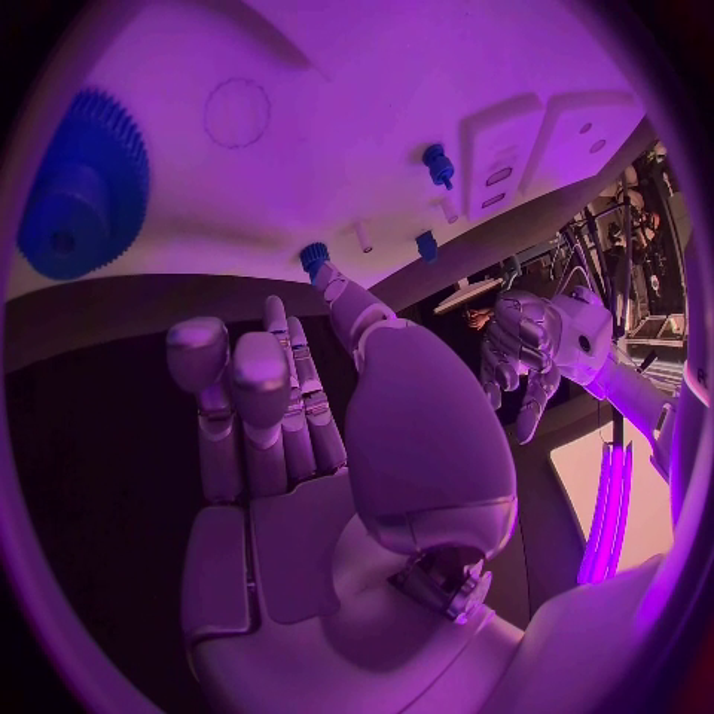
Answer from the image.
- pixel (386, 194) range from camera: 112 millimeters
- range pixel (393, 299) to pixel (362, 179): 379 millimeters
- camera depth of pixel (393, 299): 460 millimeters
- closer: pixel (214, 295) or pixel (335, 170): Pixel (335, 170)
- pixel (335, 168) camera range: 81 millimeters
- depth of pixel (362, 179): 94 millimeters
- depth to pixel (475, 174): 99 millimeters
